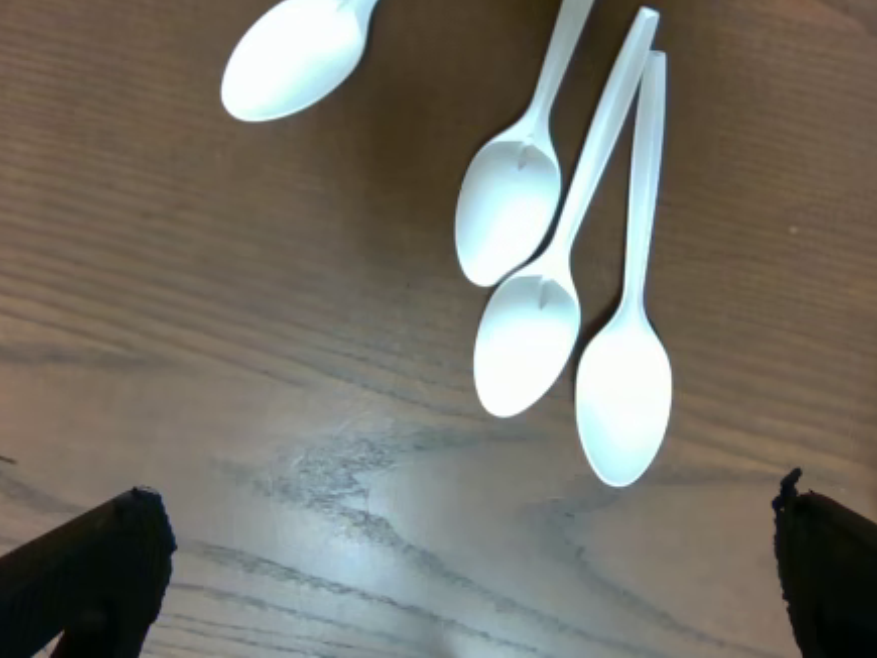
The straight-line distance between the gripper tips and the spoon at pixel (531, 321) is 6.5 inches.
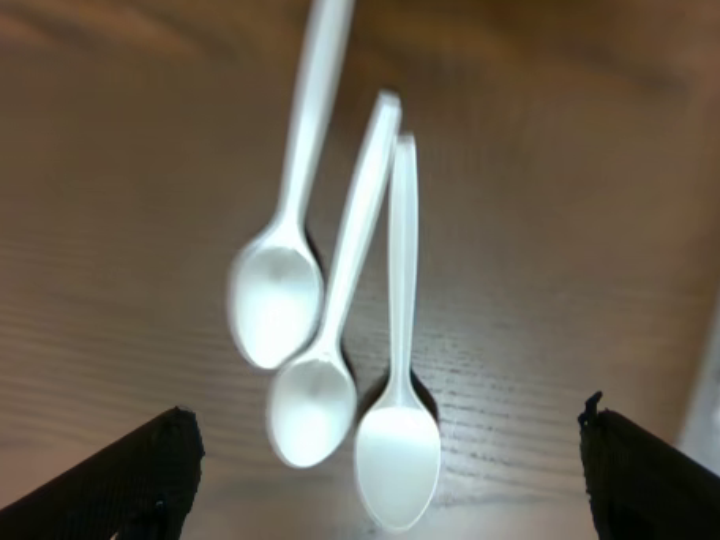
The straight-line distance between the gripper tips and the spoon at pixel (313, 397) is 5.3 inches.
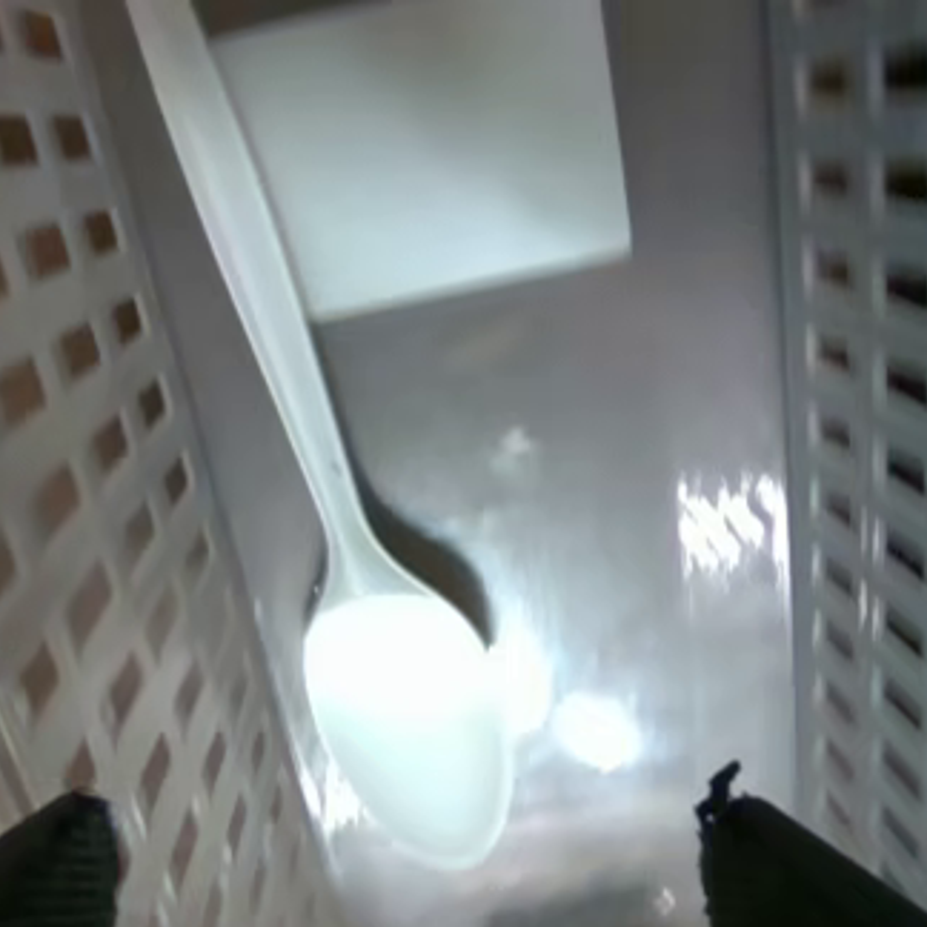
The straight-line distance between the gripper tips and the spoon at pixel (396, 653) is 3.6 inches.
